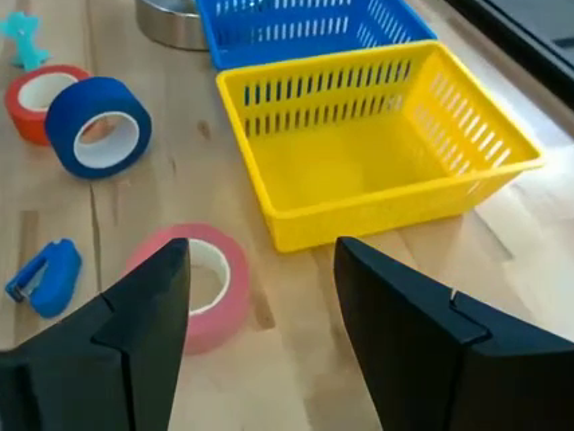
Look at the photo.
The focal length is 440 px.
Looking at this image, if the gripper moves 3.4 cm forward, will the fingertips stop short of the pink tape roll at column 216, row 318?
Yes
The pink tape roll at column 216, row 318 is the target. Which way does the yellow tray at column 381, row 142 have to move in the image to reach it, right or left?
Left
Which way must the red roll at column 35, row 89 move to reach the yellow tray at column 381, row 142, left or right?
Right
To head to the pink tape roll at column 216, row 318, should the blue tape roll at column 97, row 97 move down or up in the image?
Down
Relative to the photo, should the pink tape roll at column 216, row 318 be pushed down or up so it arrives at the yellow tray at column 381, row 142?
Up
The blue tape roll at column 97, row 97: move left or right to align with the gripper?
Right
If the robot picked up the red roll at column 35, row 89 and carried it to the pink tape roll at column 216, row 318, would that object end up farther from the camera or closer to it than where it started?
Closer
